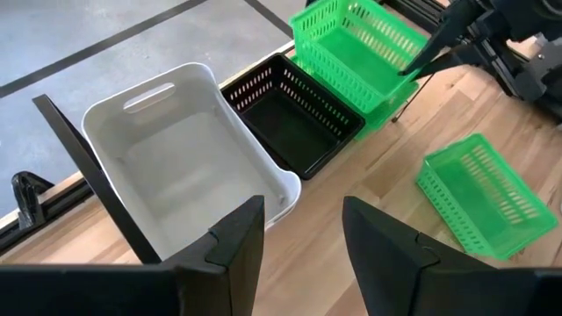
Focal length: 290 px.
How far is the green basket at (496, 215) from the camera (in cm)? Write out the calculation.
Actual size ≈ 12.2 cm
Edges: (447, 223), (516, 173)
Apparent size = √((516 - 447)² + (223 - 173)²) = 85 px
Distance = focal length · actual size / apparent size = 290 · 12.2 / 85 = 41.6 cm
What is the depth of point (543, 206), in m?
0.377
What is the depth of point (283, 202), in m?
0.332
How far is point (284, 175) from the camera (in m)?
0.298
